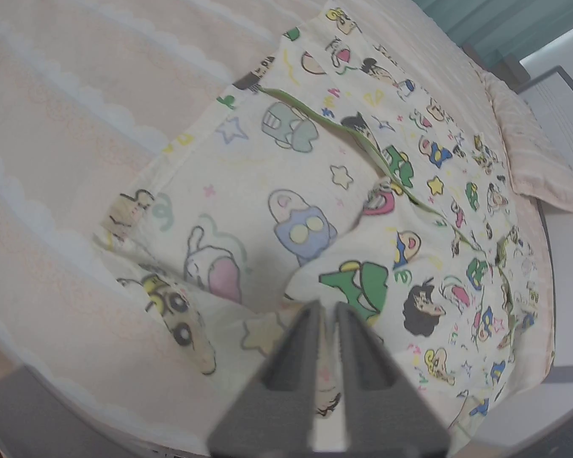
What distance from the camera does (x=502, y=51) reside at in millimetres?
707

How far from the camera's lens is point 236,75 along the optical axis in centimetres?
14.9

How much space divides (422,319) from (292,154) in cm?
16.3

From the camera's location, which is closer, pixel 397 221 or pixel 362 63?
pixel 397 221

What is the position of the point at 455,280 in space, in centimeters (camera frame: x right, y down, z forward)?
(18.4, 6.5, 19.9)

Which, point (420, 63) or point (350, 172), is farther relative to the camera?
point (420, 63)

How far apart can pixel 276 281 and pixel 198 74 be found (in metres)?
0.16

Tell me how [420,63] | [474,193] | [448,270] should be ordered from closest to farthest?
[448,270] → [474,193] → [420,63]

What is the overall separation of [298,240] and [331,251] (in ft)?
0.07

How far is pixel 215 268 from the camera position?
0.11m

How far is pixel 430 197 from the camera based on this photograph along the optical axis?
202mm

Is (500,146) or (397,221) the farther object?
(500,146)

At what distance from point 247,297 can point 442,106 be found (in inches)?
16.85

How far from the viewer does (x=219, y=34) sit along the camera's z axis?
14.9 centimetres

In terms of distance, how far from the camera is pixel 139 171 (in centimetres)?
11.4

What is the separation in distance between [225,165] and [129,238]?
6.6 cm

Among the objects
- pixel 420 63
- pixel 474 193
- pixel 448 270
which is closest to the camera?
pixel 448 270

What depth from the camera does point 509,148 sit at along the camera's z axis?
433 mm

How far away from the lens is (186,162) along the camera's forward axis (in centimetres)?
12.0

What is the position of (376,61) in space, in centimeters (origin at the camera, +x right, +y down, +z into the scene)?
(11.4, -22.3, 22.1)

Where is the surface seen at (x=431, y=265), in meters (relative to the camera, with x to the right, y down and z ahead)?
(0.133, 0.039, 0.178)

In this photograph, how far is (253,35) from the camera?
0.530ft

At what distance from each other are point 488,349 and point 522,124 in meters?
0.81
